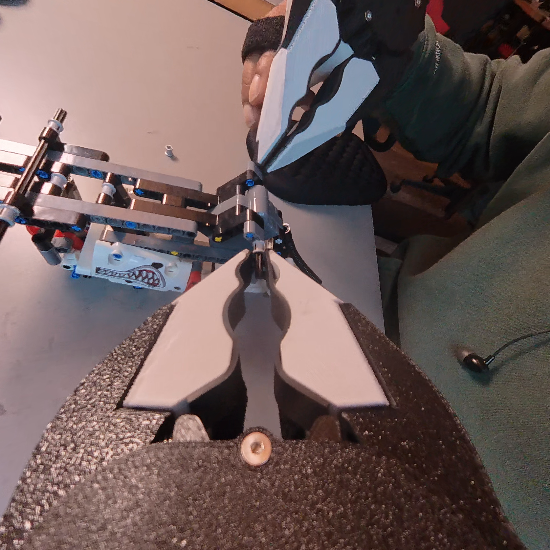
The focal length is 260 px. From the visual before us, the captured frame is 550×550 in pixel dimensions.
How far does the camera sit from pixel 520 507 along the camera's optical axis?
5.94 inches

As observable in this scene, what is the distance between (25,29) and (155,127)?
0.176 meters

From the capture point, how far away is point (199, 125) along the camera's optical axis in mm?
305

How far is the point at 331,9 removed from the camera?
0.164 meters

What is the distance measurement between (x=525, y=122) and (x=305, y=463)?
407mm

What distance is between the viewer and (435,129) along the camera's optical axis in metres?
0.331

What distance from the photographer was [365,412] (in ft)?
0.208

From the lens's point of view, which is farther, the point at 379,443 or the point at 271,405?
the point at 271,405

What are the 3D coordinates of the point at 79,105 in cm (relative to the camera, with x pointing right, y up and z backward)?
(-19.2, 16.6, -25.6)

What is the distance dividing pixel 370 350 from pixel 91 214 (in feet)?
0.476

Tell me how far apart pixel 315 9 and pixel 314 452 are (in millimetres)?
219

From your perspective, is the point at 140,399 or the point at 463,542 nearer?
the point at 463,542

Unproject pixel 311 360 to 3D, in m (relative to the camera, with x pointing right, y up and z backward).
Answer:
(0.010, -0.025, -0.076)

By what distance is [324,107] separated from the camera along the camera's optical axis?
0.175m

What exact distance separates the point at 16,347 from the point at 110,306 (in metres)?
0.054

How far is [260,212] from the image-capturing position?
15.6cm

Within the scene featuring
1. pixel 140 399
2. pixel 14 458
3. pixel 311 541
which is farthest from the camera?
pixel 14 458

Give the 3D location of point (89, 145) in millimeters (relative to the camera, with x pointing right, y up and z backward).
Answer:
(-170, 117, -238)

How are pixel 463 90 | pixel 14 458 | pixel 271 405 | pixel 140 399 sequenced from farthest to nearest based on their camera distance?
pixel 463 90 → pixel 271 405 → pixel 14 458 → pixel 140 399

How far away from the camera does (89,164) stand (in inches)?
5.79

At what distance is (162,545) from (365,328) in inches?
2.82

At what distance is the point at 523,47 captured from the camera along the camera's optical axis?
8.423 ft

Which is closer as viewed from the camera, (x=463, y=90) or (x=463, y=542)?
(x=463, y=542)
